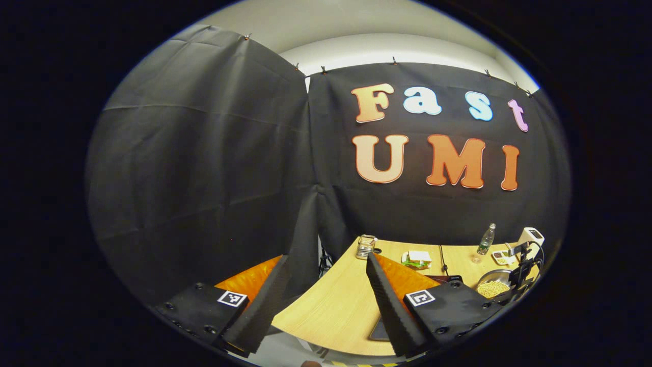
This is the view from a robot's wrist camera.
Please give distance of the spot at (x=320, y=130) from the spot at (x=340, y=307). Use cm. Return JSON.
Answer: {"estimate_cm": 110.5}
For this image, determine the depth of the spot at (x=302, y=169). Use cm. Return JSON.
Answer: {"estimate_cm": 99.9}
As seen in the photo, which lies farther from the camera: the spot at (x=320, y=130) or the spot at (x=232, y=169)? Return JSON.
Answer: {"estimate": "spot at (x=320, y=130)"}
the depth at the spot at (x=340, y=307), in cm? Return JSON.
Answer: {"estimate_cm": 37.3}
what's the real distance the spot at (x=232, y=169) to the spot at (x=302, y=169)
Use cm. Return JSON.
Answer: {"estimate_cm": 49.3}
i need the depth for the spot at (x=343, y=198)
Use cm. Return JSON.
Answer: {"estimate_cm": 107.2}
So which is further, the spot at (x=450, y=183) or the spot at (x=343, y=299)? Return JSON.
Answer: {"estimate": "spot at (x=450, y=183)"}
